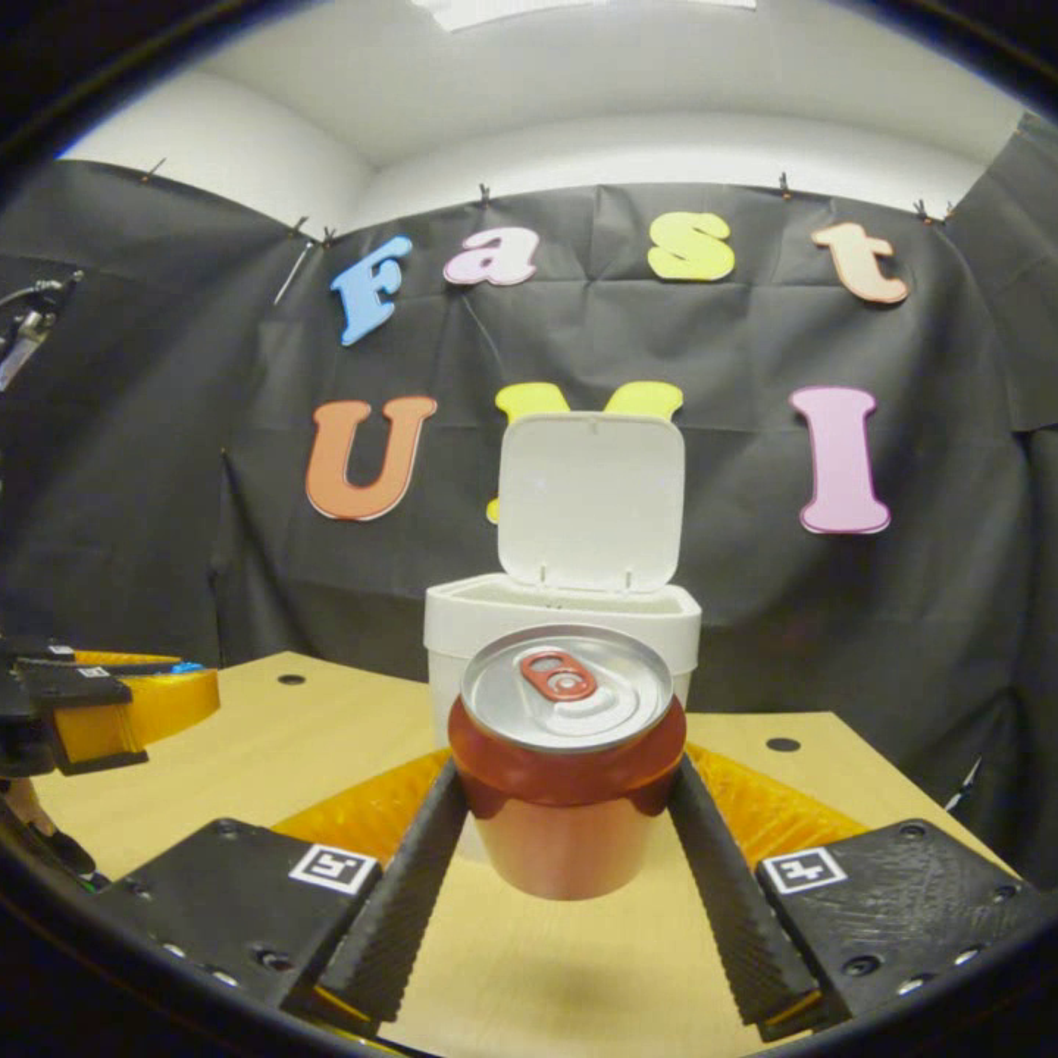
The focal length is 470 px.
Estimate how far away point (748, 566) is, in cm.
76.5
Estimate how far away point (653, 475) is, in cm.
47.1
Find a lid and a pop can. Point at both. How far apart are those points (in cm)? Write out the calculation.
Lid: pixel (592, 465), depth ≈ 48.1 cm
Pop can: pixel (566, 722), depth ≈ 10.8 cm
Gap across the image ≈ 14.5 cm
Depth gap = 48.1 - 10.8 = 37.3 cm
Total distance = √(gap across the image² + depth gap²) = √(14.5² + 37.3²) = 40.0 cm
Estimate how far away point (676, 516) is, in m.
0.47
